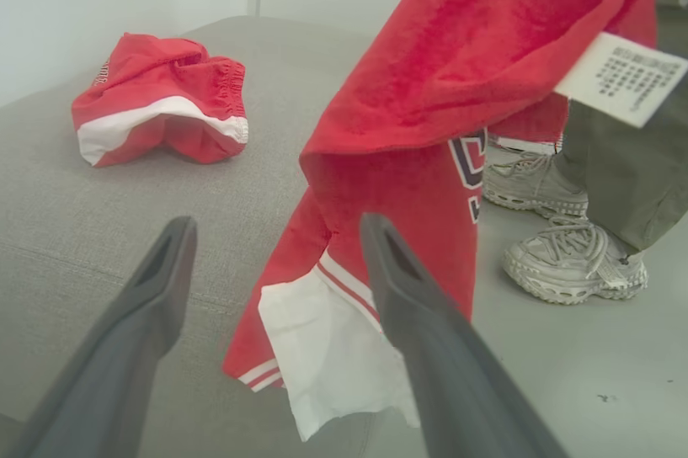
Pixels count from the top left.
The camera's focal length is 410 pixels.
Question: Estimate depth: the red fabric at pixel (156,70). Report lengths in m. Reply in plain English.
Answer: The distance between the camera and the red fabric at pixel (156,70) comes out to 0.388 meters.

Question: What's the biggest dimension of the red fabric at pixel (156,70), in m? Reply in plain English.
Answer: The longest measurement of the red fabric at pixel (156,70) is around 0.155 meters.

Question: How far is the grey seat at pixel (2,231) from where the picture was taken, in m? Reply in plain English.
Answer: Seen from the camera, the grey seat at pixel (2,231) lies at a depth of 0.334 meters.

